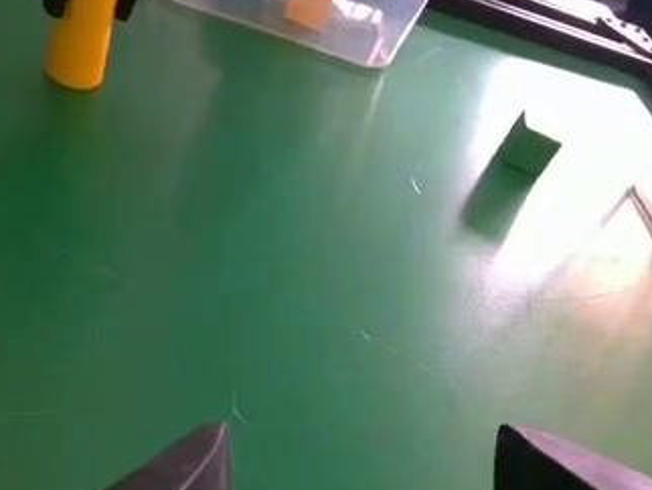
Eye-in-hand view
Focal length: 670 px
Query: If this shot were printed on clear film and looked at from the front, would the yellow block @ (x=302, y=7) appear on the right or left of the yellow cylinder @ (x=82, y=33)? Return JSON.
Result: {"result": "right"}
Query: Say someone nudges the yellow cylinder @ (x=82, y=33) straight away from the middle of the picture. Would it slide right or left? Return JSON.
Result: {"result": "left"}
